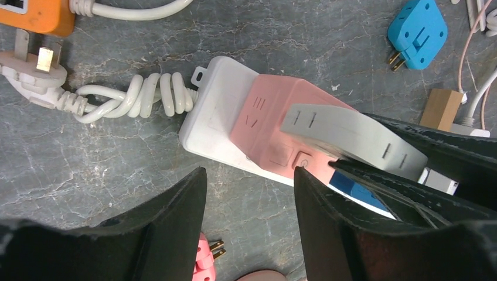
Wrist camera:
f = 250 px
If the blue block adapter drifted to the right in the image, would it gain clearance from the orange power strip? Yes
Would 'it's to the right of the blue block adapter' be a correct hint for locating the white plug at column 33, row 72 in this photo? No
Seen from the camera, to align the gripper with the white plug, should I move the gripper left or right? Left
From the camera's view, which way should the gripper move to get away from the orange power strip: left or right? Right
